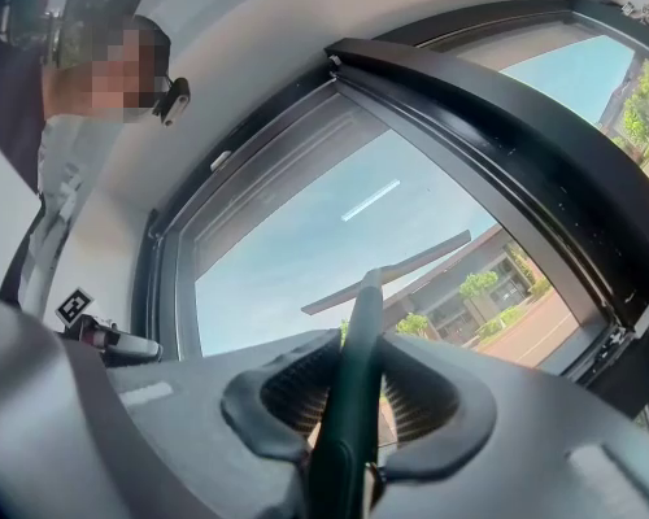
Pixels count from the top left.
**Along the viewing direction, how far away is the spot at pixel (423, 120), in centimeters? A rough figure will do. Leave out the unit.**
21

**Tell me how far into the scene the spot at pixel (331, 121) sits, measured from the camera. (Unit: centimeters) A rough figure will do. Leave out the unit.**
51

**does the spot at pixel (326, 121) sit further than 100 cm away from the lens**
No.

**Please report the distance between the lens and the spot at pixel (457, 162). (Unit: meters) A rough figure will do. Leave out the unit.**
0.20

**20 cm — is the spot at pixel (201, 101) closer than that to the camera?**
No.

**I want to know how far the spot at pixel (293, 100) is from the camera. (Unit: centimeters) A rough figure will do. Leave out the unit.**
42

